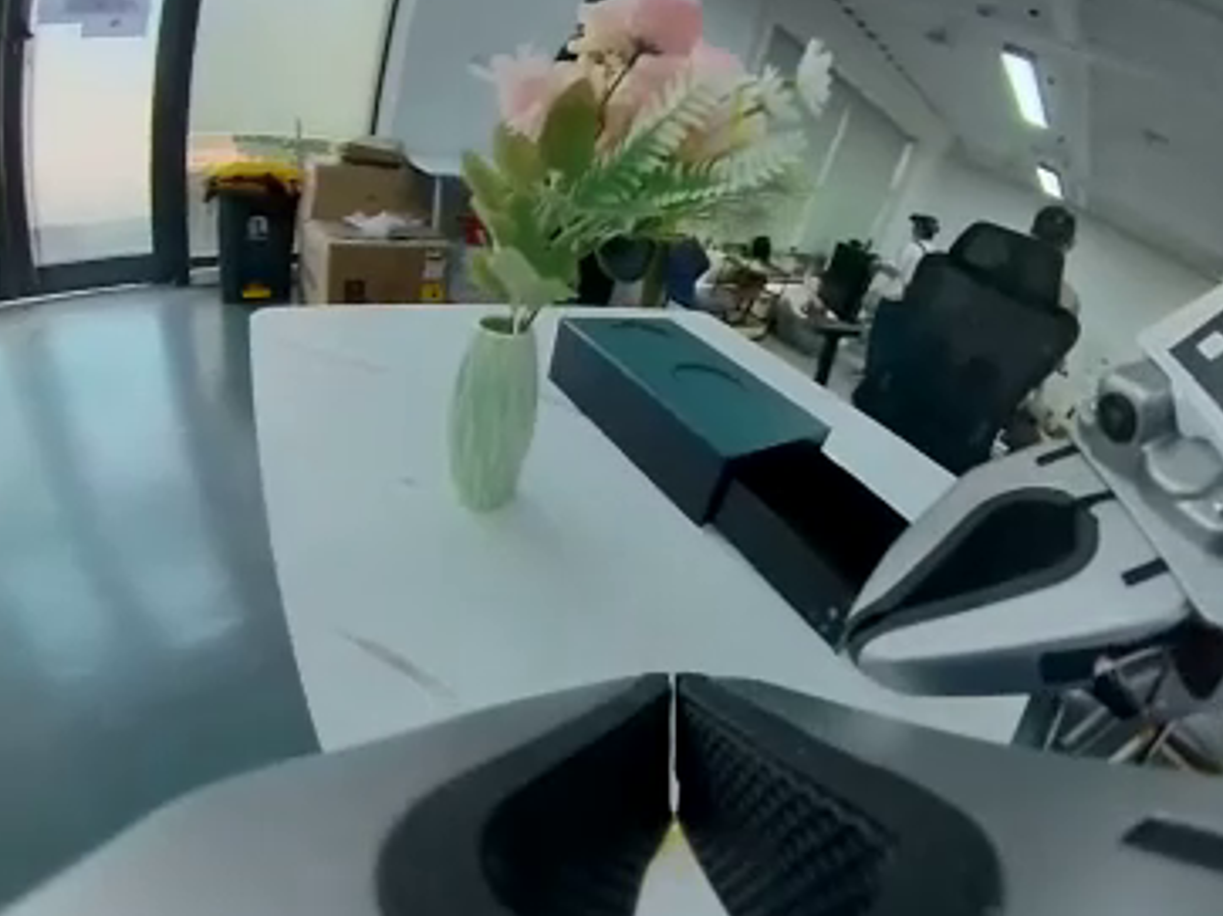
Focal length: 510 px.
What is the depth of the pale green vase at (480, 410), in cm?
30.7
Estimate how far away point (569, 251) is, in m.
0.251
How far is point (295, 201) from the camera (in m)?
1.837
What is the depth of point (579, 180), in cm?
22.6
